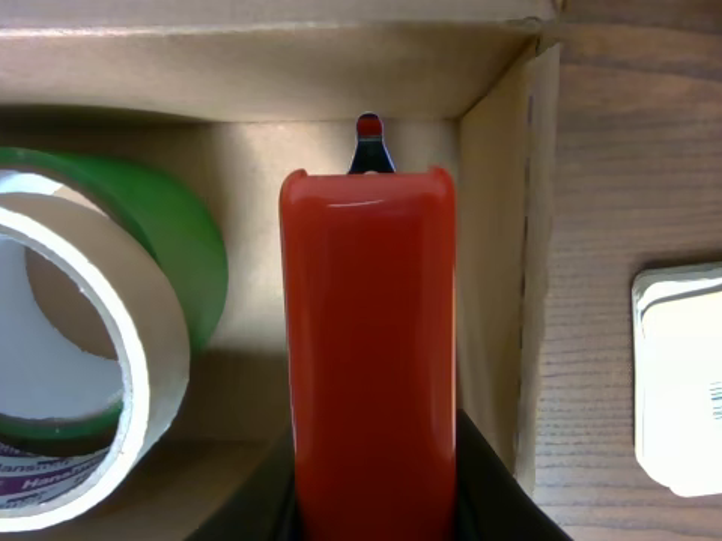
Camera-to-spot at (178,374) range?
13.9 centimetres
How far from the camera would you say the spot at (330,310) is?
6.3 centimetres
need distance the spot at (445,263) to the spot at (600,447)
17.5 centimetres
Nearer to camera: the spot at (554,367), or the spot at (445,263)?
The spot at (445,263)
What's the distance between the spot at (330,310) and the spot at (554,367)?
15.5 centimetres
